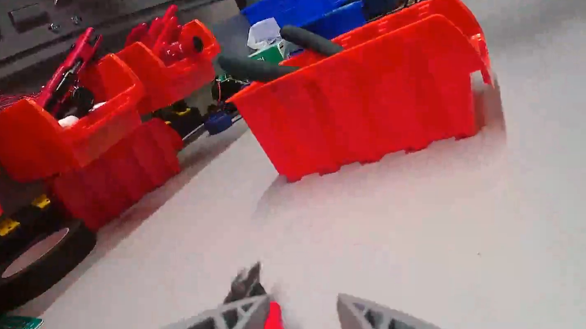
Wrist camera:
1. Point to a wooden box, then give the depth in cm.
There isn't a wooden box in this view.
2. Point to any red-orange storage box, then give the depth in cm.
(358, 120), 25 cm
